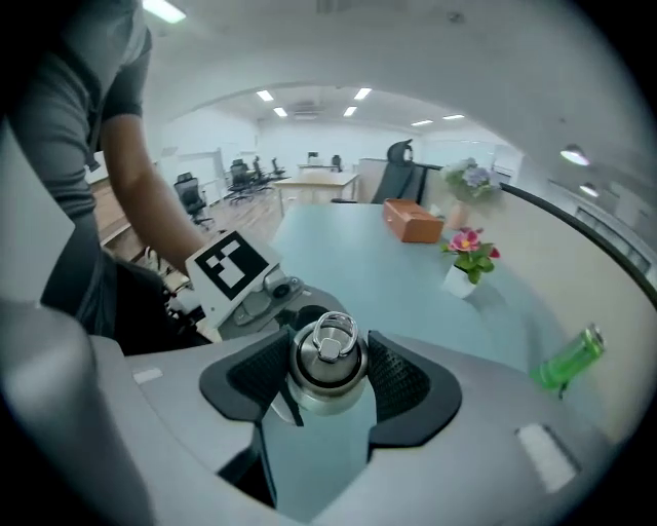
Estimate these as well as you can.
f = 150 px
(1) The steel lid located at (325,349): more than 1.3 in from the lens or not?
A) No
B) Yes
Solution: B) Yes
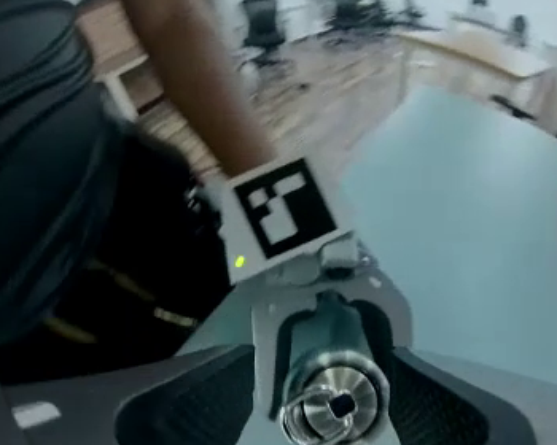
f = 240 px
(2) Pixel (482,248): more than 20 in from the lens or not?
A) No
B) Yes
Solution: A) No
